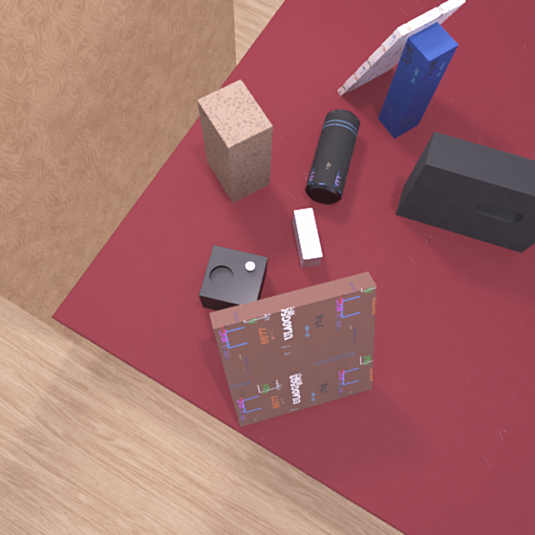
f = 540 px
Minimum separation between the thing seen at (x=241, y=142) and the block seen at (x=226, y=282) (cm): 9.1
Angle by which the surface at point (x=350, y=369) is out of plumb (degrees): 29
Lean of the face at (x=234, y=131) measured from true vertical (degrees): 90
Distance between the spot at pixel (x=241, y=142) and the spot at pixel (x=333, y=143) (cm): 17.1
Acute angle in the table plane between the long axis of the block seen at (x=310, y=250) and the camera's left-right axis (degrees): 81
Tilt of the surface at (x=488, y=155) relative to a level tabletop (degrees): 0
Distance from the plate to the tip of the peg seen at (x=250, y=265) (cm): 0.9
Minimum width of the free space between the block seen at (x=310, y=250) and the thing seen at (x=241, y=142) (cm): 6.8
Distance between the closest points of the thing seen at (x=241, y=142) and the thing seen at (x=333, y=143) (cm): 5.4
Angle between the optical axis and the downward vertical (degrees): 19
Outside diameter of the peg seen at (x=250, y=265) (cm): 1.2
